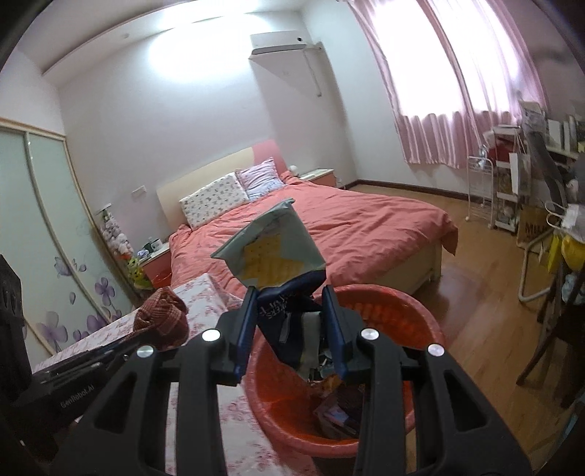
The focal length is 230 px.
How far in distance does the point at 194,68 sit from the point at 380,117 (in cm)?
232.5

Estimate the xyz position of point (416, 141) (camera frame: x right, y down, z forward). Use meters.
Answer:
(1.348, -1.042, 1.972)

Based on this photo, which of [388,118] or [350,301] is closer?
[350,301]

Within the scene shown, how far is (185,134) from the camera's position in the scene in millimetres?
2113

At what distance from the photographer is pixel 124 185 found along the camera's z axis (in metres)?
1.95

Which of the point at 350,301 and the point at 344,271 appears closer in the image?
the point at 350,301

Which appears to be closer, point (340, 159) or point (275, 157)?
point (275, 157)

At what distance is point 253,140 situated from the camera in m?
2.46

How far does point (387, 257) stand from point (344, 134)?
2.66 metres

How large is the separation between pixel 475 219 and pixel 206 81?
124.09 inches

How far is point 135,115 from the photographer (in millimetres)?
1793

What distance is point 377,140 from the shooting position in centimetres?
252.5

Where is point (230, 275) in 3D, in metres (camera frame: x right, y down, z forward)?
(-0.293, 0.173, 1.058)

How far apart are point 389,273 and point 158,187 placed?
237.9 centimetres

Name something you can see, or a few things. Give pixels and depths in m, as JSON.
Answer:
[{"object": "round red plastic basket", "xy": [421, 322], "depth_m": 0.267}, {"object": "blue-and-yellow snack bag", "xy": [274, 253], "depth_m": 0.123}]

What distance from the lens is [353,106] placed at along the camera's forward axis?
100.40 inches

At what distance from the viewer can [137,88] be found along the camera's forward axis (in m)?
1.69

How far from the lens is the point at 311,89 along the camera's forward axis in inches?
101.03
